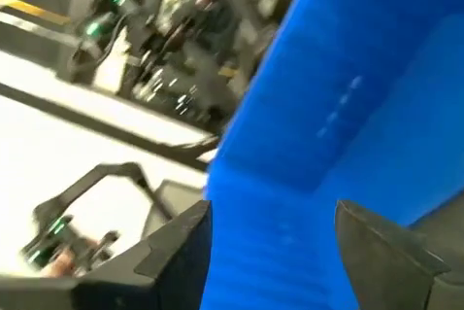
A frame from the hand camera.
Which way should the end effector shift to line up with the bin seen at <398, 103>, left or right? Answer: Right
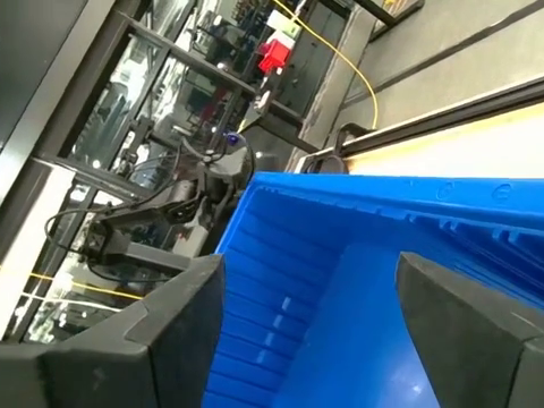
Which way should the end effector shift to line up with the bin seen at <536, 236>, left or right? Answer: Right
